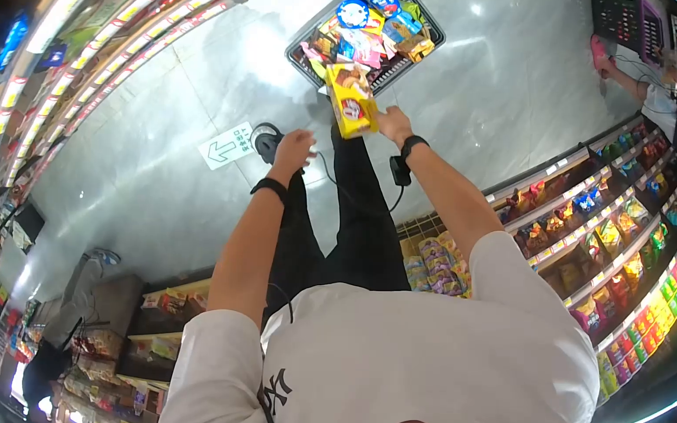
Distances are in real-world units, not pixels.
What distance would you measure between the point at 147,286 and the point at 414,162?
7.126 ft

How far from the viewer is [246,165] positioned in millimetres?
1301

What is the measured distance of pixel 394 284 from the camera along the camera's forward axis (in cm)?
59.6

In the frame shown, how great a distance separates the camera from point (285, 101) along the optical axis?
110.0cm

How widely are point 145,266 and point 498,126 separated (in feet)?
8.117

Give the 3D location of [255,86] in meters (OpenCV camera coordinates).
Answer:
(-0.364, -0.553, 1.063)

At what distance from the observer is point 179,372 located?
219mm

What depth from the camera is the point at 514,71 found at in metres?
1.023

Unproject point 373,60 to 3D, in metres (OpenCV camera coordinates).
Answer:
(0.123, -0.503, 0.795)

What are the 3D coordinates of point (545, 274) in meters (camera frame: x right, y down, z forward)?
(1.052, 0.332, 1.046)

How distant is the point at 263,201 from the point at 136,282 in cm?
196.6

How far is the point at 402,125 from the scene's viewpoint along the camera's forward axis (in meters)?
0.555

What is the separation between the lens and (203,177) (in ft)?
4.208

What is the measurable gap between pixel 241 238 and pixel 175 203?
129.1 centimetres

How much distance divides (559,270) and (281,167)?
1.465 m

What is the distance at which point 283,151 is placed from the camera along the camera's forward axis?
0.537 m

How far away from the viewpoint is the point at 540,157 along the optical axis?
135.6 cm

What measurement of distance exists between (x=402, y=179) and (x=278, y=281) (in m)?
0.370
